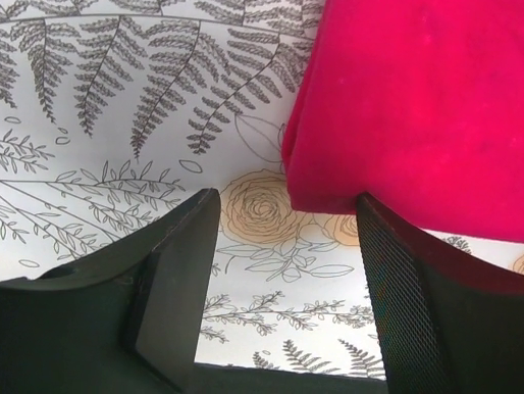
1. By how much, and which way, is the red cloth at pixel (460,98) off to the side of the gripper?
Seen from the wrist camera, the red cloth at pixel (460,98) is offset from the fingertips by 6.2 centimetres to the right.
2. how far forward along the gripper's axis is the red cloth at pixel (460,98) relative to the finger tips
Only counting the approach direction, the red cloth at pixel (460,98) is forward of the fingertip plane by 2.3 centimetres.
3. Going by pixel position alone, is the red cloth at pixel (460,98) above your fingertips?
Yes.
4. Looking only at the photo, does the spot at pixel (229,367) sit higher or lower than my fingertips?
In the photo, the spot at pixel (229,367) appears lower than the fingertips.
